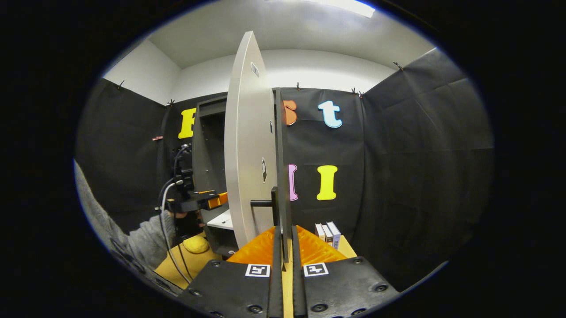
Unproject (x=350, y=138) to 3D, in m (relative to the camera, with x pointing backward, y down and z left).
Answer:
(-1.010, -0.207, -0.516)

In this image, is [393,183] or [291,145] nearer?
[393,183]

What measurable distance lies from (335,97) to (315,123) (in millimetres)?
348

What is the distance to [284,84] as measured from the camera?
1.130 m

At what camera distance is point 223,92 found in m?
1.003

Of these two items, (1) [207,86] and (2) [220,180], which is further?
(1) [207,86]

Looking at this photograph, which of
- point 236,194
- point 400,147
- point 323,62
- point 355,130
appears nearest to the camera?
point 236,194

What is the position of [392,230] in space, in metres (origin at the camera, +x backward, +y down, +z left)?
(-0.616, 0.503, -0.699)

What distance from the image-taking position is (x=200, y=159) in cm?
54.9

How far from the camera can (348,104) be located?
1034 mm

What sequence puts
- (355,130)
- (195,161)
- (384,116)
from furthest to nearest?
(355,130), (384,116), (195,161)

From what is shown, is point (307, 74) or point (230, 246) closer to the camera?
point (230, 246)

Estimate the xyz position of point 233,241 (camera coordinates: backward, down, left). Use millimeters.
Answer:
(-649, 507, 290)

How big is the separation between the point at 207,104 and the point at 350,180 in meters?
1.075

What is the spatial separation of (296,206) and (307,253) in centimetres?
95.5

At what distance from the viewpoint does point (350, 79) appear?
1167 mm

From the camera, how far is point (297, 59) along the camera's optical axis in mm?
1206

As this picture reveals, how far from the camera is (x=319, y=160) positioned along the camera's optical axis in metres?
1.000

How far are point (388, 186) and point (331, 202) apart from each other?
1.449 ft

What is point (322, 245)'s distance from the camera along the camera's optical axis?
86mm

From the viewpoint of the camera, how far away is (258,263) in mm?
66

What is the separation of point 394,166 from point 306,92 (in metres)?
0.927

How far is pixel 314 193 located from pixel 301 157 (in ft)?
1.011
